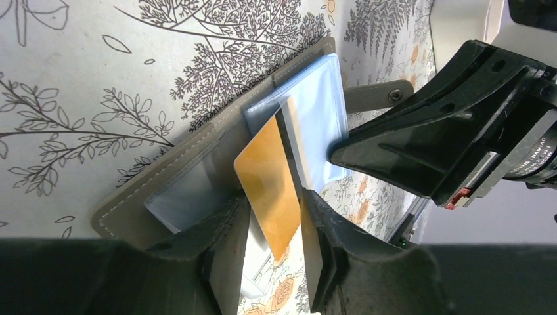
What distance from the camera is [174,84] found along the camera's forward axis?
4.25 inches

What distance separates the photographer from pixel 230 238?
0.09 meters

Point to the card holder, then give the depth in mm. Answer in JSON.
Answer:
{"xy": [131, 203], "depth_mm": 106}

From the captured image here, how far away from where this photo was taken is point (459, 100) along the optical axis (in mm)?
169

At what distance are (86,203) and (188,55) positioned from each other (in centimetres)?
6.5

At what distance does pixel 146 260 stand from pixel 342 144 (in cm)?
16.8

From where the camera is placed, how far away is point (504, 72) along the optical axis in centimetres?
15.6

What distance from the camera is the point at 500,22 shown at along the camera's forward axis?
0.41 meters

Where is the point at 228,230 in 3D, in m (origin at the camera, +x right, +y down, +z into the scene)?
(-0.016, 0.022, 0.089)

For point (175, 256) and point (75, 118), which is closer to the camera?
point (175, 256)

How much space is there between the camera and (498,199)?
63.8cm

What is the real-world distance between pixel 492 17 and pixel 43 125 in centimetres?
50.7

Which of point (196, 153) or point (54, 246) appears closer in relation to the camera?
point (54, 246)

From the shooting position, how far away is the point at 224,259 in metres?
0.08

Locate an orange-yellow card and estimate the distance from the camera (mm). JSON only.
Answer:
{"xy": [266, 184], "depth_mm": 145}

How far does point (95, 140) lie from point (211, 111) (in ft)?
0.15

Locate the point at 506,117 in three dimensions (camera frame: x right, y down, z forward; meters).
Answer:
(0.140, -0.026, 0.173)

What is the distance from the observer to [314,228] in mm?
91
